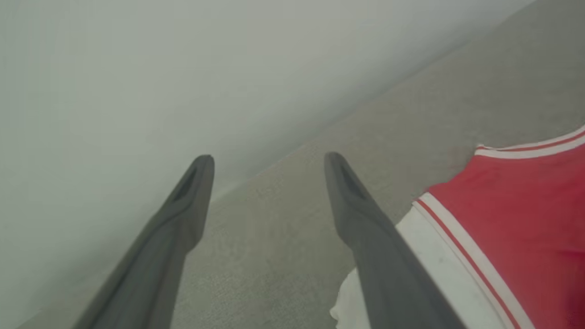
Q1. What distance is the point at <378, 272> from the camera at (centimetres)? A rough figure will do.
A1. I'd estimate 7cm.

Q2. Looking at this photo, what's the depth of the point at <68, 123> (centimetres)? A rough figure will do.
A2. The point at <68, 123> sits about 34cm away.

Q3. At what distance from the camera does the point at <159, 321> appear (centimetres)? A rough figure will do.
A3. I'd estimate 6cm.

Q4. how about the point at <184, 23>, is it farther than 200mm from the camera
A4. yes

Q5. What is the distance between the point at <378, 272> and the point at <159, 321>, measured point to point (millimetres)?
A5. It comes to 52mm.

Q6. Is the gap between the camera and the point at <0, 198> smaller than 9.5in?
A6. no

